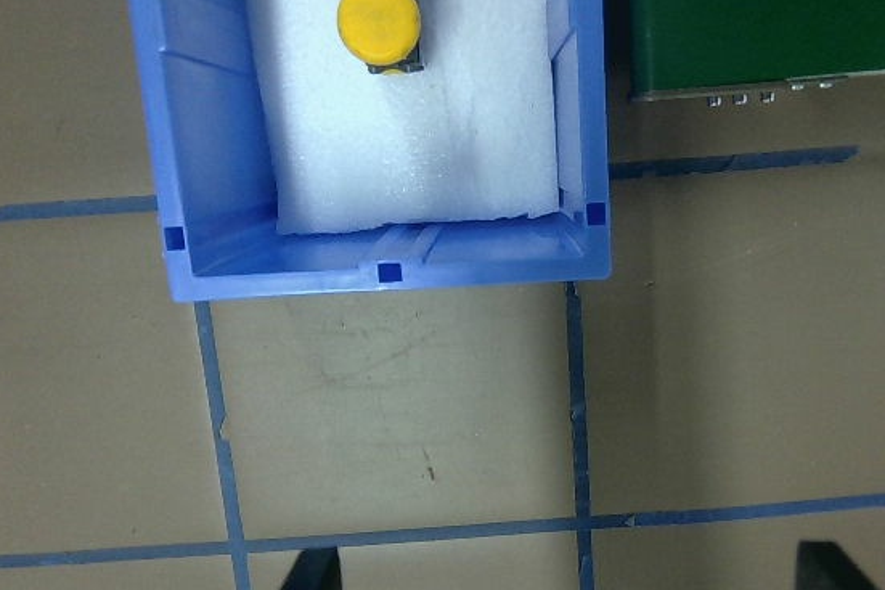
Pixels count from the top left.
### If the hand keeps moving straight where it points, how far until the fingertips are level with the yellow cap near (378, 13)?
Approximately 20.2 centimetres.

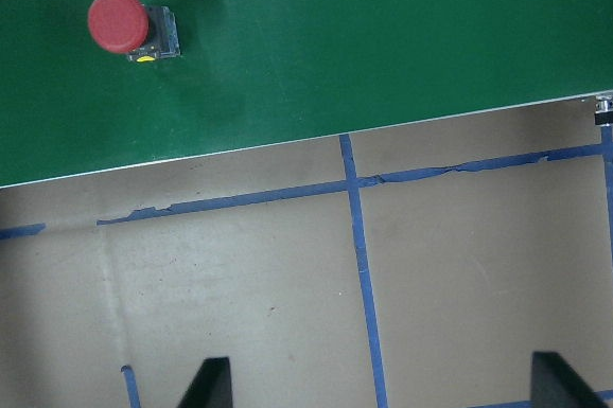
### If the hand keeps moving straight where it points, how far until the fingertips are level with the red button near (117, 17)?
Approximately 19.8 centimetres.

